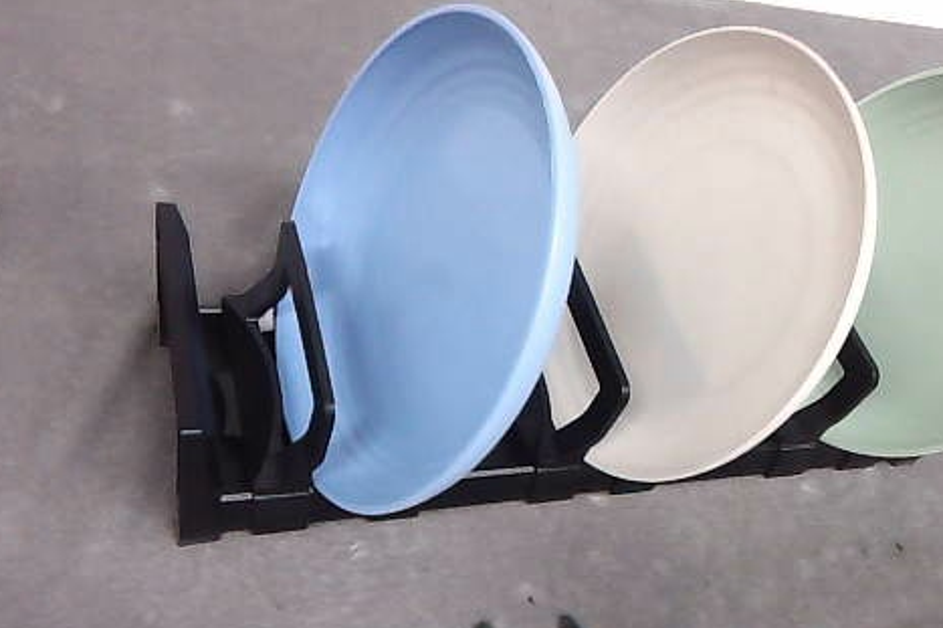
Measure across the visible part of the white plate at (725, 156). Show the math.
True size: about 19.0 cm
Edges: (721, 29), (735, 455)
Size in the image = sqrt((735 - 721)^2 + (455 - 29)^2) = 426 px
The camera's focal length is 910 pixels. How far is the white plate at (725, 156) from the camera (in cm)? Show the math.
Distance = focal length * true size / size in the image = 910 * 19.0 / 426 = 40.6 cm
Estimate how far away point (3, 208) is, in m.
0.458
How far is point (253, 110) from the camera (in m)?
0.553
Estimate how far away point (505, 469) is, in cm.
43.0
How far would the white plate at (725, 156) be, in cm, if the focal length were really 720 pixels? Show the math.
Distance = focal length * true size / size in the image = 720 * 19.0 / 426 = 32.1 cm
